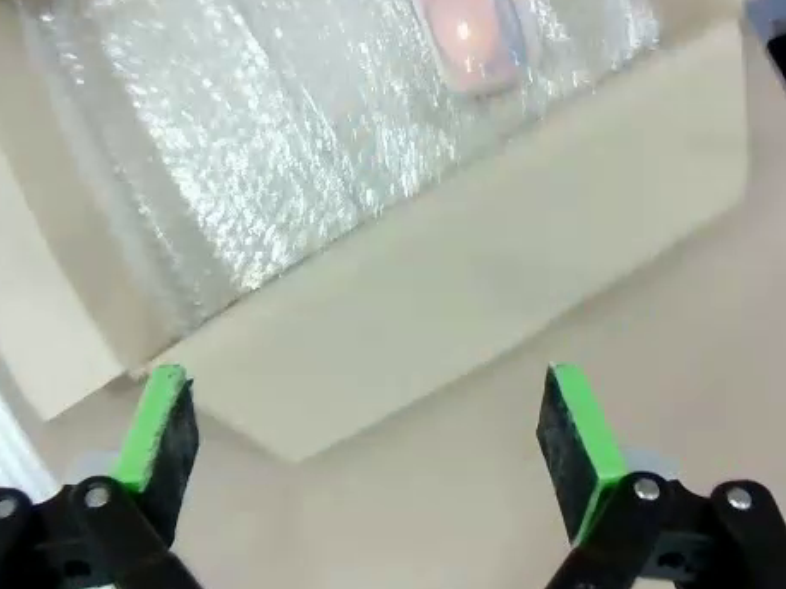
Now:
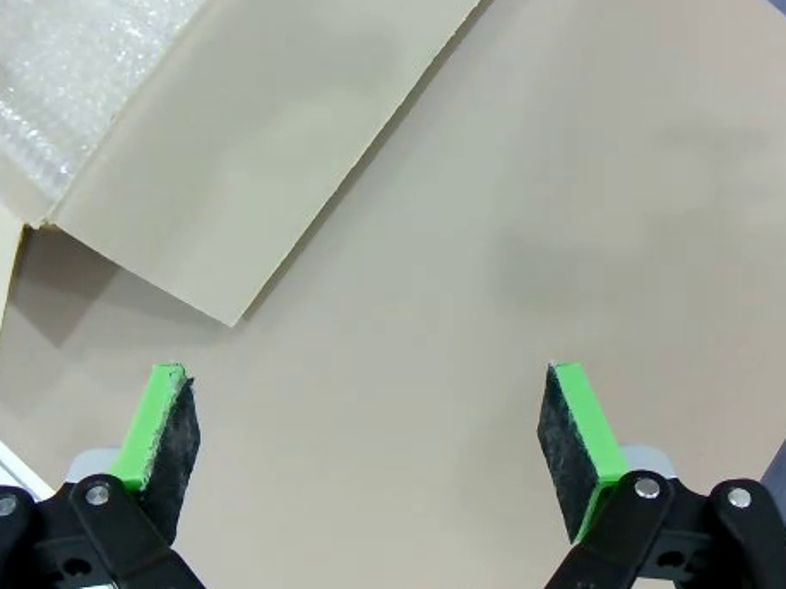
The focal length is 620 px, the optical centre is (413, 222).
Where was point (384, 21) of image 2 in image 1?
[558, 269]
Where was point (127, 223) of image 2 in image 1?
[229, 390]
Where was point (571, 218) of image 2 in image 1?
hidden
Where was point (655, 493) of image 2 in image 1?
on the gripper
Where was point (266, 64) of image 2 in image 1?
[427, 292]
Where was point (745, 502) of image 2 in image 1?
on the gripper
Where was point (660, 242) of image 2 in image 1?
hidden
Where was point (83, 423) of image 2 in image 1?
hidden
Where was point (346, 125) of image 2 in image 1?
[474, 349]
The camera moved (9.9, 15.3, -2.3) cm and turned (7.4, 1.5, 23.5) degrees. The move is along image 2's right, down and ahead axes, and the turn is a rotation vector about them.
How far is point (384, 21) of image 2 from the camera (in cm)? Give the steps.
Same point in image 1: (558, 269)
Lens distortion: too large to triangulate
Estimated depth ~ 34.9 cm
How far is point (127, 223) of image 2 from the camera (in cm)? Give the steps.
Same point in image 1: (229, 390)
Lens distortion: too large to triangulate
Estimated depth ~ 30.3 cm
